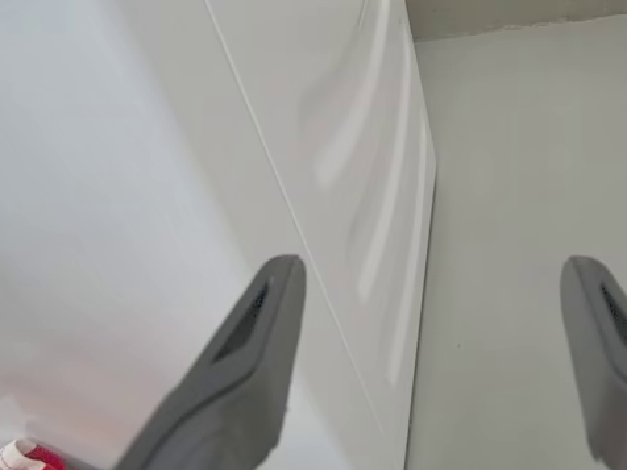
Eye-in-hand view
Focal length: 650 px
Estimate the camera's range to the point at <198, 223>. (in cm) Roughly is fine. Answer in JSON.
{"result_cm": 26}
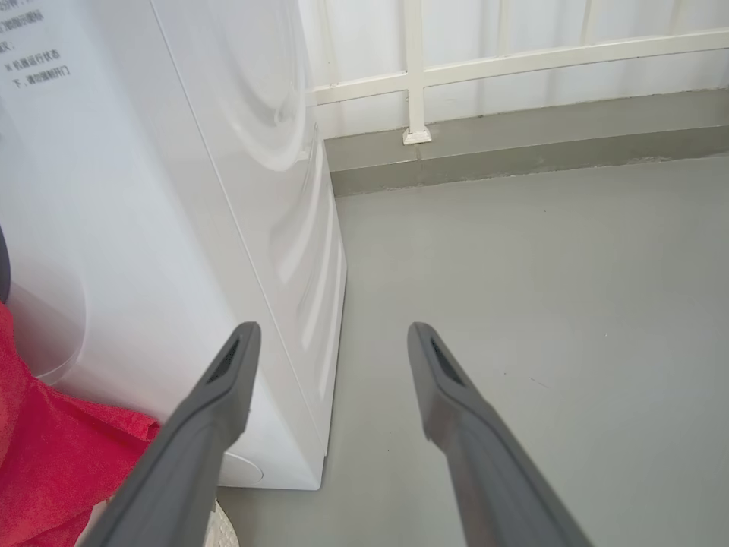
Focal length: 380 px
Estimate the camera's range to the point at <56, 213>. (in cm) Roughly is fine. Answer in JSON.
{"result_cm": 21}
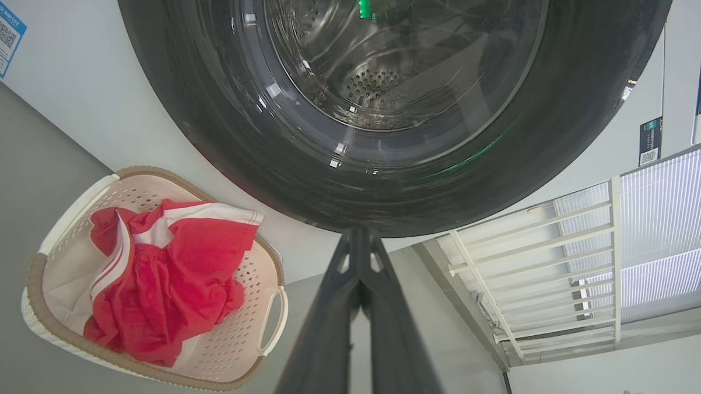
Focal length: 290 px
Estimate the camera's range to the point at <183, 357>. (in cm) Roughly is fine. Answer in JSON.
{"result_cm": 45}
